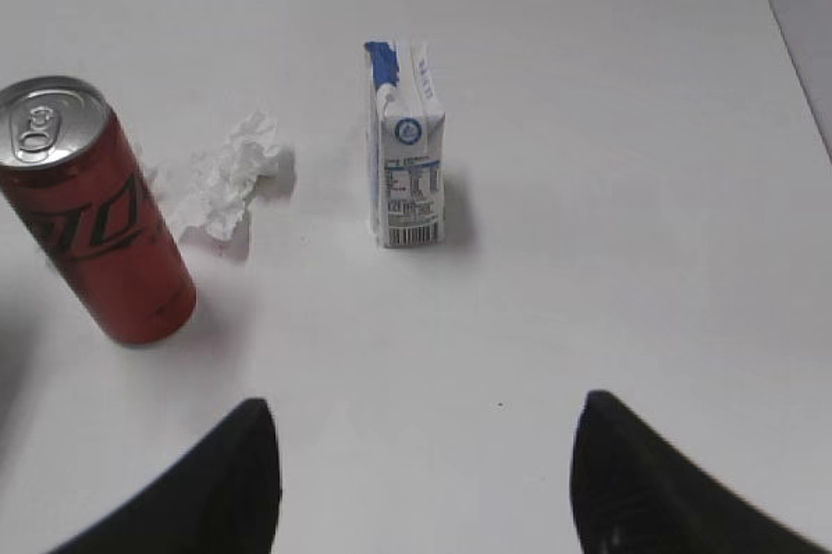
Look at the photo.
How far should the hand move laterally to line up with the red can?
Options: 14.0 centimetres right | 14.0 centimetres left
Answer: 14.0 centimetres left
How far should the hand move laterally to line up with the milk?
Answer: 0.8 centimetres left
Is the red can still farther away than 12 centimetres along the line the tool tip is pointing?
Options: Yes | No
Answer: Yes
